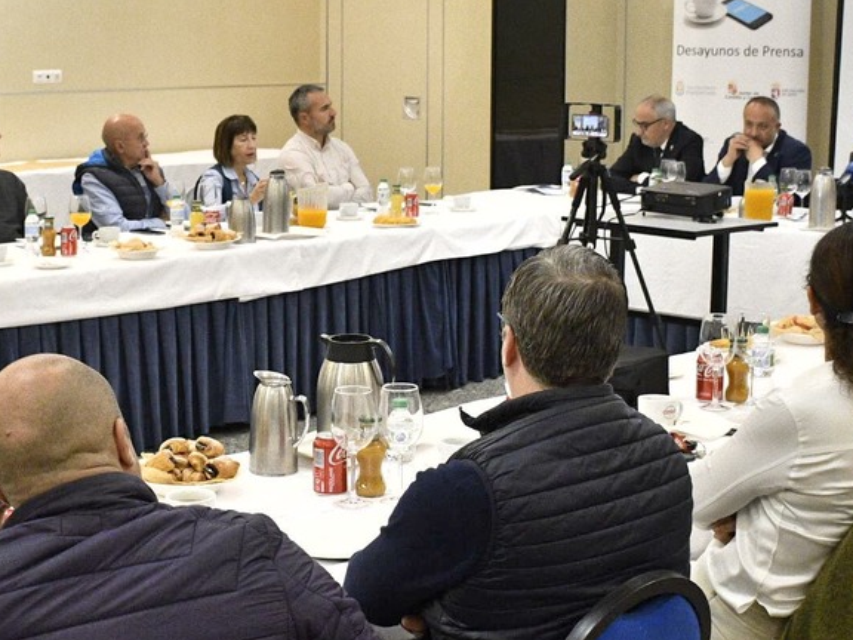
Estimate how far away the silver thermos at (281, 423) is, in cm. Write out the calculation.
Edges: (281, 372), (272, 476)
Real size across the line of sight ≈ 19.1 cm
Apparent size = √((281 − 272)² + (476 − 372)²) = 104 px
Focal length ≈ 1600 px
Distance = focal length × real size ÷ apparent size = 1600 × 19.1 ÷ 104 = 293.8 cm
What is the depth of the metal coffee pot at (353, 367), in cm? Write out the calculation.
Edges: (331, 333), (331, 419)
Real size across the line of sight ≈ 15.9 cm
Apparent size = 419 − 333 = 86 px
Distance = focal length × real size ÷ apparent size = 1600 × 15.9 ÷ 86 = 295.8 cm
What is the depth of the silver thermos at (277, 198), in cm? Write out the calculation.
Edges: (277, 169), (276, 236)
Real size across the line of sight ≈ 24.3 cm
Apparent size = √((277 − 276)² + (236 − 169)²) = 67 px
Distance = focal length × real size ÷ apparent size = 1600 × 24.3 ÷ 67 = 580.3 cm
